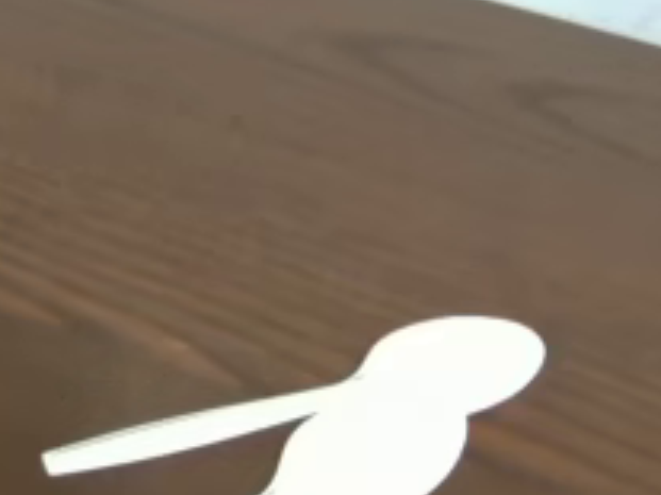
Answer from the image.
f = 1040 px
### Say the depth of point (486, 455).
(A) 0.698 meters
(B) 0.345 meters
B

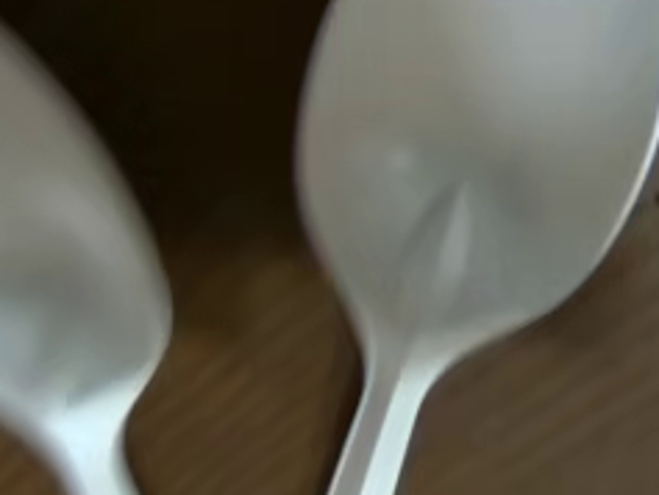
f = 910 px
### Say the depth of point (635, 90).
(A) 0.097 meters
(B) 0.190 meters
A

